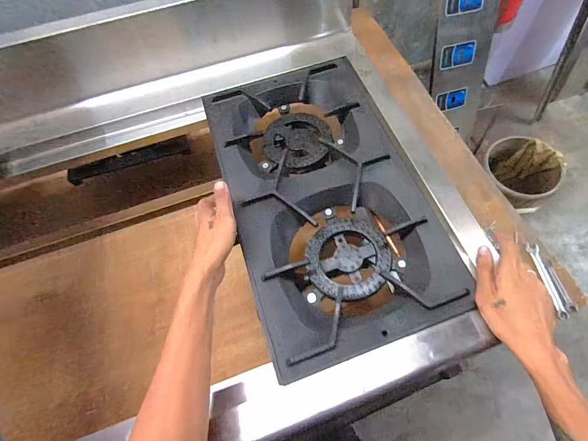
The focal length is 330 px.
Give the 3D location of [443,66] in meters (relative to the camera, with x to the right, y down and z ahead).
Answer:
(0.494, -0.506, 1.045)

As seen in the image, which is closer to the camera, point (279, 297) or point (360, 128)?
point (279, 297)

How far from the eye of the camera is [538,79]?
1530mm

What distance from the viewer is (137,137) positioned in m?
0.943

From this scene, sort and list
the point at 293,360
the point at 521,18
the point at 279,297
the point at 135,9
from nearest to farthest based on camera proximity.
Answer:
the point at 293,360 < the point at 279,297 < the point at 135,9 < the point at 521,18

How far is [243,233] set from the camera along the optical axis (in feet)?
1.692

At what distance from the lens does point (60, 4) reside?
1023mm

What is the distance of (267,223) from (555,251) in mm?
1515

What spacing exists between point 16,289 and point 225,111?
620 millimetres

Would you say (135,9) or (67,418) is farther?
(135,9)

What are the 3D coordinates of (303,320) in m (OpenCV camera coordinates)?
(0.015, 0.134, 0.448)

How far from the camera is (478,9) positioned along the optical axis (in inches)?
36.66

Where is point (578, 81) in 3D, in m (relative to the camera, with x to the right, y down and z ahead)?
(1.535, -0.749, 1.636)

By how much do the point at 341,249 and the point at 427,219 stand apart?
0.451ft

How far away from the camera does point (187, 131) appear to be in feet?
3.391

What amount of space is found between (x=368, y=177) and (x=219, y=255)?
0.261 metres

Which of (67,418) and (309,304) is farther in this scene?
(67,418)

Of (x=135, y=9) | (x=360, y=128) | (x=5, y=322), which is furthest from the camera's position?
(x=135, y=9)

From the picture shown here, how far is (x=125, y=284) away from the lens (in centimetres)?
80.8

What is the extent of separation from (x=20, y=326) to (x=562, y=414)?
0.961m

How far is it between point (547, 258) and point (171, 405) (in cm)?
76.5

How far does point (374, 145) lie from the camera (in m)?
0.558

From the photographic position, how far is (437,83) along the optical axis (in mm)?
1084
